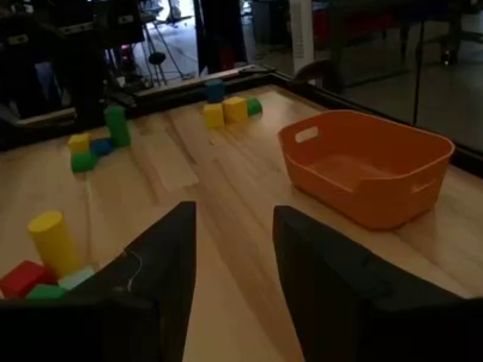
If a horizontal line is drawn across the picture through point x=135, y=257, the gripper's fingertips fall above it.
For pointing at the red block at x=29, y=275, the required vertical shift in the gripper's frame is down.
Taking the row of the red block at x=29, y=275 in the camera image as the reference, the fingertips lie above it.
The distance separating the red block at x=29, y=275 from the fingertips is 272 mm.
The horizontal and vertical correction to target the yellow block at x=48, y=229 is 140 mm left and 118 mm down.
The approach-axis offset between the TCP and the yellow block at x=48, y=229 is 185 mm.
